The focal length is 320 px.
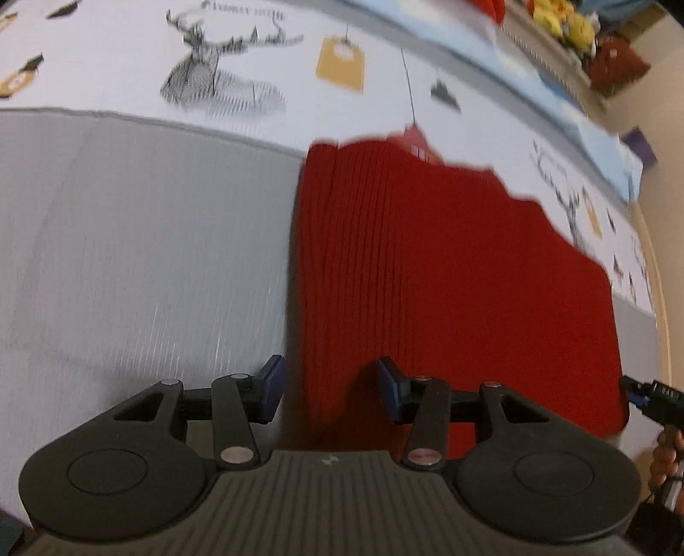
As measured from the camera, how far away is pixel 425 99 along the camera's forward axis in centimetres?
35.9

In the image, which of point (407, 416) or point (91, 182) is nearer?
point (407, 416)

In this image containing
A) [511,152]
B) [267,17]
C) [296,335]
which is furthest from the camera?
[511,152]

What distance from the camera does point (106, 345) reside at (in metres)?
0.157

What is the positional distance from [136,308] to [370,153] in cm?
20.4

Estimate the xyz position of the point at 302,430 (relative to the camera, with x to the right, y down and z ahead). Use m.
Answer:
(-0.019, 0.086, 0.176)

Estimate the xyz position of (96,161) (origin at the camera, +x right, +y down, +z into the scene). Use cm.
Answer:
(-18.2, -9.7, 18.1)

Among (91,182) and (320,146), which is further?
(320,146)

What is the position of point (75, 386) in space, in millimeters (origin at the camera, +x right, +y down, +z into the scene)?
(-159, 61, 140)

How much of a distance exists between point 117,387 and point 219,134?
0.202 meters

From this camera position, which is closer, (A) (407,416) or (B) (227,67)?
(A) (407,416)

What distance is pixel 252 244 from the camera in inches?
8.39

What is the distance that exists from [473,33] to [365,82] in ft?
1.656

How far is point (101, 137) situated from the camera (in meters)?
0.186

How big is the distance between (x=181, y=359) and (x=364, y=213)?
0.512 feet

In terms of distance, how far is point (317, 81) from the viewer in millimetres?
290

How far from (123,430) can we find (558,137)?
2.909 ft

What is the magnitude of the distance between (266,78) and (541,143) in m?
0.535

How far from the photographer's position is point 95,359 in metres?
0.151

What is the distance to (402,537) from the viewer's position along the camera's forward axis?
39 millimetres

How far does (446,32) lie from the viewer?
1.565ft

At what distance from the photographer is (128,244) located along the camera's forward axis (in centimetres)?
17.8

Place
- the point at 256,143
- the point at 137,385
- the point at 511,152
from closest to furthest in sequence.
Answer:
the point at 137,385
the point at 256,143
the point at 511,152
